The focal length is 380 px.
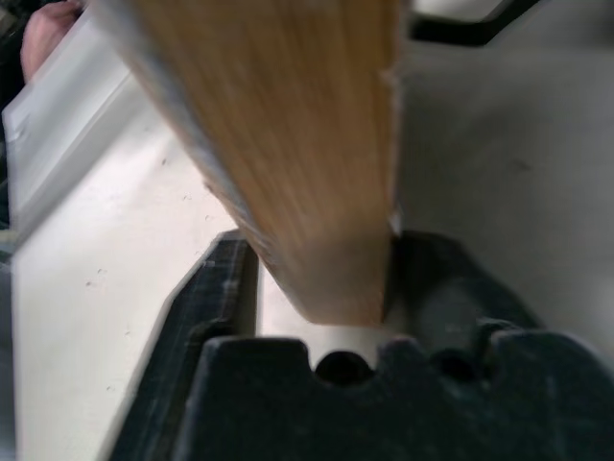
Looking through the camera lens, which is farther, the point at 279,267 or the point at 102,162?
the point at 102,162

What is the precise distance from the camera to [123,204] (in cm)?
22.8

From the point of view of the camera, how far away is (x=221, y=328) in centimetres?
6.2

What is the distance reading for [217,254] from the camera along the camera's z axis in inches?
3.05

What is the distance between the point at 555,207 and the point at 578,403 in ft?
0.19

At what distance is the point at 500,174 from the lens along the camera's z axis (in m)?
0.11

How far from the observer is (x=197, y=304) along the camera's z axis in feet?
0.22

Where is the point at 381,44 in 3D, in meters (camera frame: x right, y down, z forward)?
(0.010, -0.023, 0.046)

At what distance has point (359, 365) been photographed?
0.203 feet

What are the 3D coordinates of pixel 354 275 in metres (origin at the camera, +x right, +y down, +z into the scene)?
(0.011, 0.009, 0.080)

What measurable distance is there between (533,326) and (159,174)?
20.2cm

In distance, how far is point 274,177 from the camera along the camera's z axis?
61 mm

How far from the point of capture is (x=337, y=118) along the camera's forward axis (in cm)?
5.5

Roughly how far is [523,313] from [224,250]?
58 mm

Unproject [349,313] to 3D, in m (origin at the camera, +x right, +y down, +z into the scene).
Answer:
(0.012, 0.022, 0.098)

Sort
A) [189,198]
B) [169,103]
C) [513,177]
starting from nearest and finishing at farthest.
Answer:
[169,103], [513,177], [189,198]

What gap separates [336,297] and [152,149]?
0.630 feet

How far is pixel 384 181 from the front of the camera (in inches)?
2.37

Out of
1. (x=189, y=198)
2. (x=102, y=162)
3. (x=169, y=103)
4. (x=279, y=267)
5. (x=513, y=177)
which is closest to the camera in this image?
(x=169, y=103)

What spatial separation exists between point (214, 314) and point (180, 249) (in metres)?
0.12

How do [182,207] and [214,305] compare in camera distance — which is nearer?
[214,305]

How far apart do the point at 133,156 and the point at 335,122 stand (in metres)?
0.23

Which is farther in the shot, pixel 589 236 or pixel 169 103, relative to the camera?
pixel 589 236
